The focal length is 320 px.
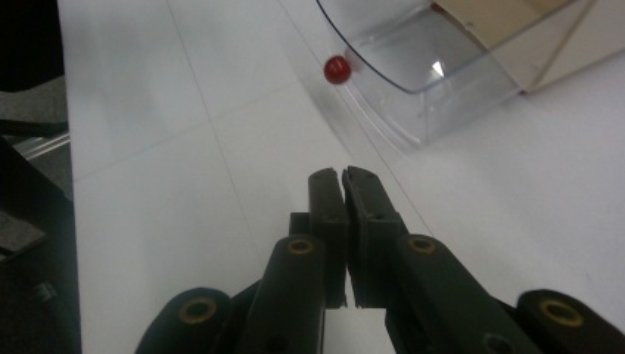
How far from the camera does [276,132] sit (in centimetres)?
22.1

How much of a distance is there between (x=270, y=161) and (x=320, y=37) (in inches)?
4.59

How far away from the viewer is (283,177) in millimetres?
204

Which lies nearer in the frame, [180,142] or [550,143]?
[550,143]

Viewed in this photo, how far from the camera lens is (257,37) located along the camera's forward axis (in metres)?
0.266

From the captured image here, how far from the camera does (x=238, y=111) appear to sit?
0.234 meters

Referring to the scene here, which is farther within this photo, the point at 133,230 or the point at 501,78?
the point at 133,230

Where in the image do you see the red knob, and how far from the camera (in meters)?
(338,70), 0.186 meters

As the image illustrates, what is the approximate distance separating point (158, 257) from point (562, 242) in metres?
0.223

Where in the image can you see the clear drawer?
(413,67)

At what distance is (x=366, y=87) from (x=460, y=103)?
75 millimetres

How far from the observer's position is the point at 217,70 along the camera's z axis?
0.256 meters

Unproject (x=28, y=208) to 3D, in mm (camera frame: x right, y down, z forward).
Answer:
(-327, 37, 367)

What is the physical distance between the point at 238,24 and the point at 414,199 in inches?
8.35

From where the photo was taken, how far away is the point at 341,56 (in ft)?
0.615

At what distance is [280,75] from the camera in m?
0.243

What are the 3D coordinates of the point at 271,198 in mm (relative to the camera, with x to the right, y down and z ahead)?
(-25, 13, 199)

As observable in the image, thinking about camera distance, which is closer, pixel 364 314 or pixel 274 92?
pixel 364 314

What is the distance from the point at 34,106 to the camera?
123.3 centimetres
